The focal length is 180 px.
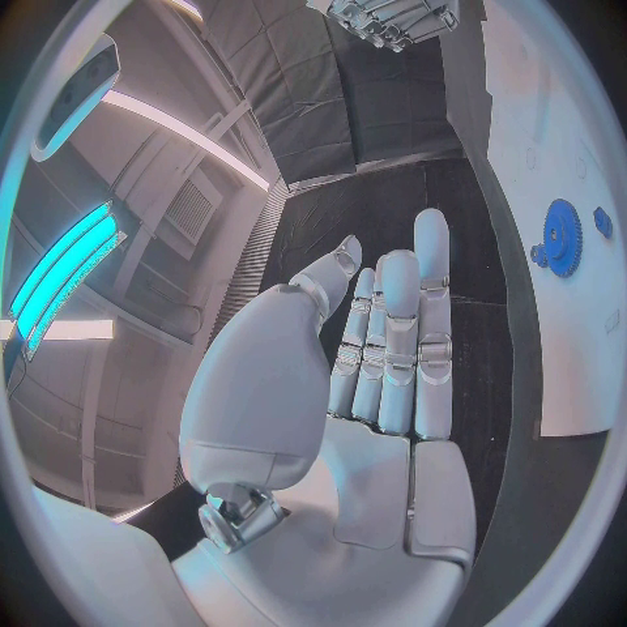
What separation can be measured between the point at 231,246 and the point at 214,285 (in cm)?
41.9

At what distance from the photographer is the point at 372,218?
968 mm

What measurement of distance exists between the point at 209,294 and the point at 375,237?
1694 millimetres

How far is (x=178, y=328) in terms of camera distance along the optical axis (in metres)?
1.457

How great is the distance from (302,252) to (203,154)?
1197 mm

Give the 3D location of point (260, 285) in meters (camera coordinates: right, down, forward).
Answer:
(-0.389, -0.166, 1.201)

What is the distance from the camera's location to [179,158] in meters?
1.092

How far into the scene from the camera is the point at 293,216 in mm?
1286

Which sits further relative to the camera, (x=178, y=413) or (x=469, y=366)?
(x=178, y=413)

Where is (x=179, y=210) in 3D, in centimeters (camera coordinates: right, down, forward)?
(-136.8, -83.3, 135.5)

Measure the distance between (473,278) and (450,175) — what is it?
612 mm

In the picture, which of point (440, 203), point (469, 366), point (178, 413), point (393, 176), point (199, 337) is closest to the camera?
point (469, 366)

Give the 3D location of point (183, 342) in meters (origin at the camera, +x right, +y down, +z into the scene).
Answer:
(-1.286, 0.216, 1.437)

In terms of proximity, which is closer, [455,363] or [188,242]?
[455,363]

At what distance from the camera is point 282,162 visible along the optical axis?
106.9 centimetres

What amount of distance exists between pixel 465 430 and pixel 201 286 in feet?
7.391

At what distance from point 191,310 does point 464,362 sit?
2.182 metres

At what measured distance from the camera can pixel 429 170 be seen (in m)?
0.906

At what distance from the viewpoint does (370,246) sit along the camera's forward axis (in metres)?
0.923

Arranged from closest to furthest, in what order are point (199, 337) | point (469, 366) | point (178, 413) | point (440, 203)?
point (469, 366), point (440, 203), point (178, 413), point (199, 337)

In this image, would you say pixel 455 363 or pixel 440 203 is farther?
pixel 440 203

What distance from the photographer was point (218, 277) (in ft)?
5.890

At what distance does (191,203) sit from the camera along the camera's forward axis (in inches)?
56.89
